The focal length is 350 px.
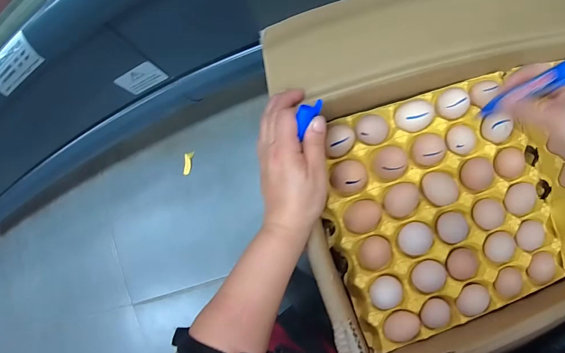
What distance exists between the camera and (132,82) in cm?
47.9

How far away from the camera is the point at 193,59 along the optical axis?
1.605 ft

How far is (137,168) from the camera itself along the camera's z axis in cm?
84.2

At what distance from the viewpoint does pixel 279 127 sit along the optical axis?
32.9 centimetres

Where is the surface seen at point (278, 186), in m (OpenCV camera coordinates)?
(-0.004, 0.009, 0.319)

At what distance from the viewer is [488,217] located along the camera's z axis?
1.251 feet

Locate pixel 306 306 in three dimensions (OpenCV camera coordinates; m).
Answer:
(0.025, 0.163, 0.422)

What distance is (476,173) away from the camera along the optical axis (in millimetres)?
391

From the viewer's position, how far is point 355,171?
0.413 metres

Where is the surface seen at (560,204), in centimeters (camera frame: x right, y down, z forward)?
(36.6, 3.7, 35.8)

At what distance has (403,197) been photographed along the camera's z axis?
406 millimetres

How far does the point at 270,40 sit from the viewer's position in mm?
439
